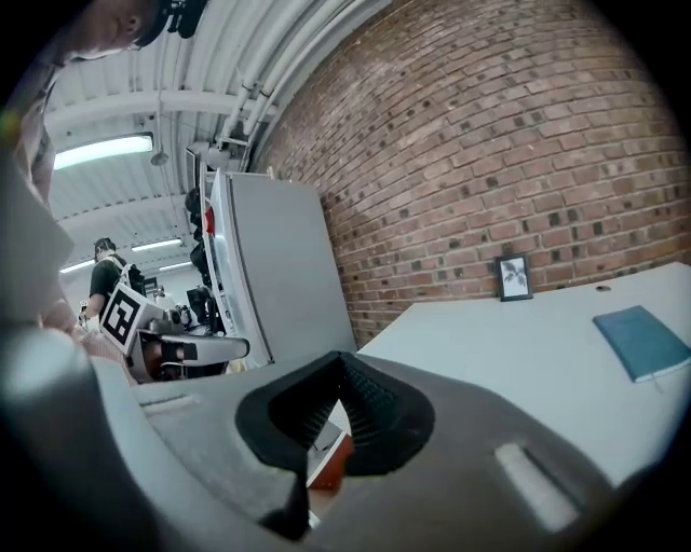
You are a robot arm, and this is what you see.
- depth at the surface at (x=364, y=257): 88 cm
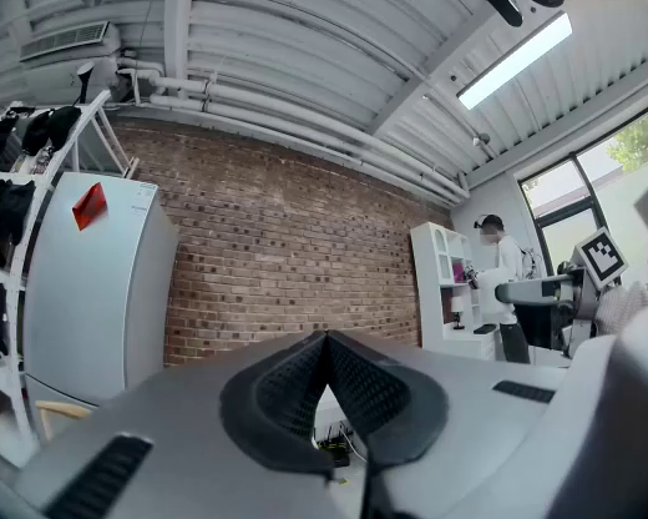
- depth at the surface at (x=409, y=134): 182 cm
